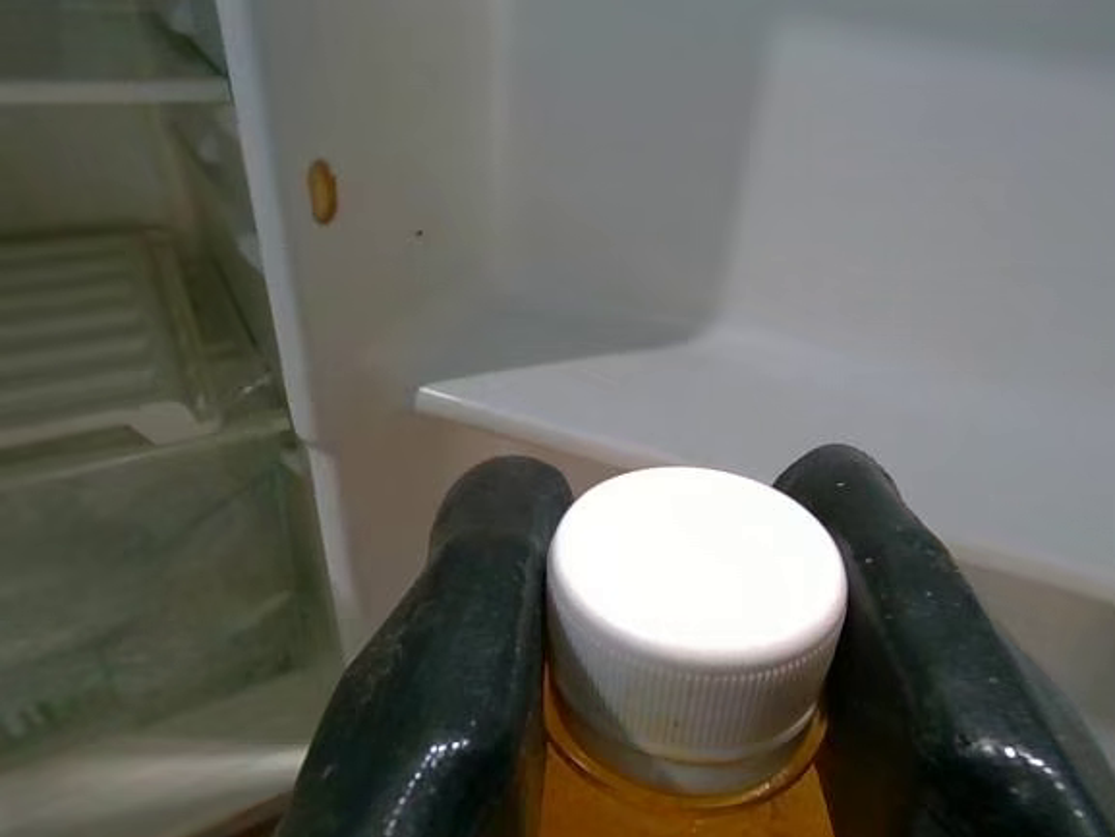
Do you know how wide the white cap is? -> 1.0in.
distance camera the white cap -> 2.7in.
